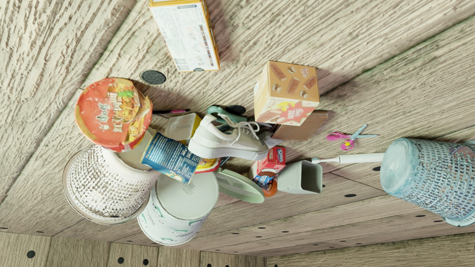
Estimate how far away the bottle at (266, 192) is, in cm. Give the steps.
Opposite edges: (247, 171), (273, 195)
Physical span across the view ≈ 11.8 cm
Span in the image = √((273 - 247)² + (195 - 171)²) = 35 px
Focal length ≈ 340 px
Distance from the camera = focal length × physical span / span in the image = 340 × 11.8 / 35 = 114.6 cm
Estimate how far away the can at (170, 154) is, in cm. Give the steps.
Opposite edges: (147, 145), (196, 169)
Physical span across the view ≈ 11.4 cm
Span in the image = √((196 - 147)² + (169 - 145)²) = 55 px
Distance from the camera = focal length × physical span / span in the image = 340 × 11.4 / 55 = 70.5 cm
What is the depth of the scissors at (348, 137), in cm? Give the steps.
Opposite edges: (326, 138), (377, 134)
Physical span across the view ≈ 13.2 cm
Span in the image = √((377 - 326)² + (138 - 134)²) = 51 px
Distance from the camera = focal length × physical span / span in the image = 340 × 13.2 / 51 = 88.0 cm
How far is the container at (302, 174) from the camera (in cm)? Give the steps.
Opposite edges: (277, 176), (322, 176)
Physical span across the view ≈ 13.7 cm
Span in the image = 322 - 277 = 45 px
Distance from the camera = focal length × physical span / span in the image = 340 × 13.7 / 45 = 103.5 cm
